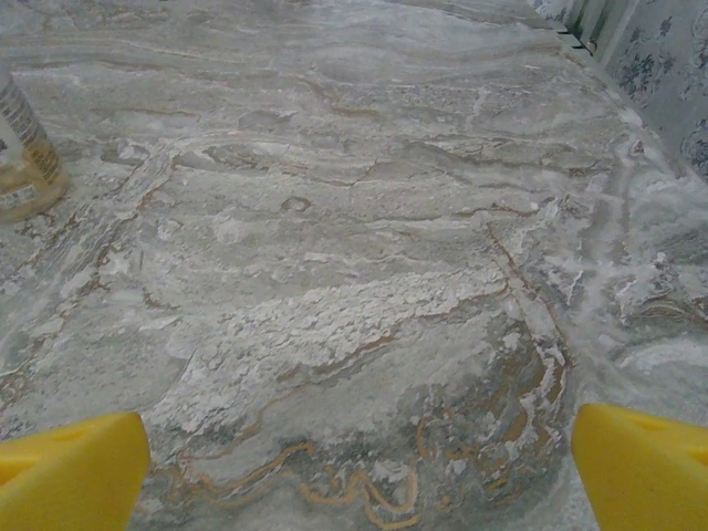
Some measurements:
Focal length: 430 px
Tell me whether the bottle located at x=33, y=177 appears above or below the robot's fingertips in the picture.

above

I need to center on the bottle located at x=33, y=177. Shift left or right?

left

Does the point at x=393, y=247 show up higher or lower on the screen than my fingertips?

higher

